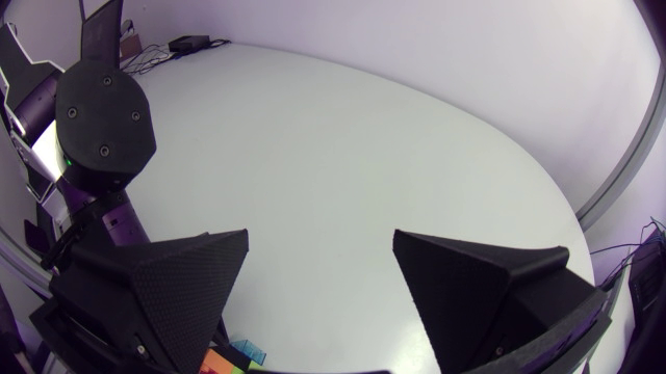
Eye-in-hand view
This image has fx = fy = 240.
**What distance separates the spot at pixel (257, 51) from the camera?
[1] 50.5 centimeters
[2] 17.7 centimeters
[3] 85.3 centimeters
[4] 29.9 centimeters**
3

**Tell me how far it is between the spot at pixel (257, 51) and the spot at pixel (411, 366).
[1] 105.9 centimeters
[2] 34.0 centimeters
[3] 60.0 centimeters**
1

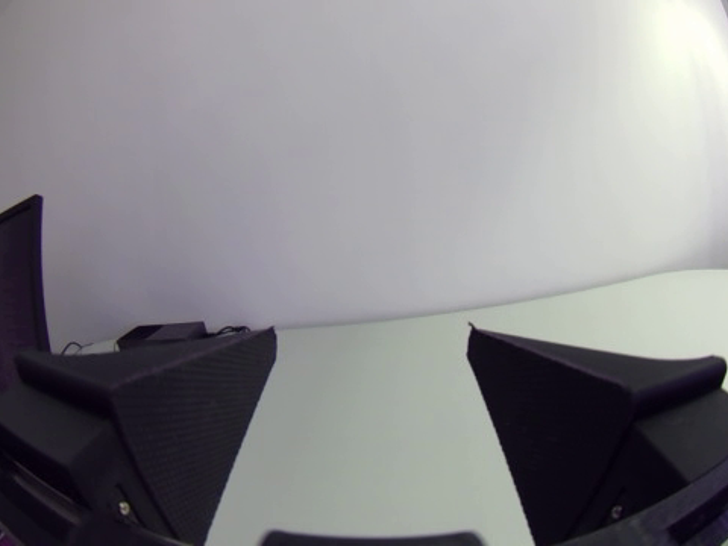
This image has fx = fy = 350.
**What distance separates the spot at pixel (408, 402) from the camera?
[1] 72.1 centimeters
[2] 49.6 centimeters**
2

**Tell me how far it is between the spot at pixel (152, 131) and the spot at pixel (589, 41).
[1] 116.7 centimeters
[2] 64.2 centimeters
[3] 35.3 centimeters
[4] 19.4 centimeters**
1

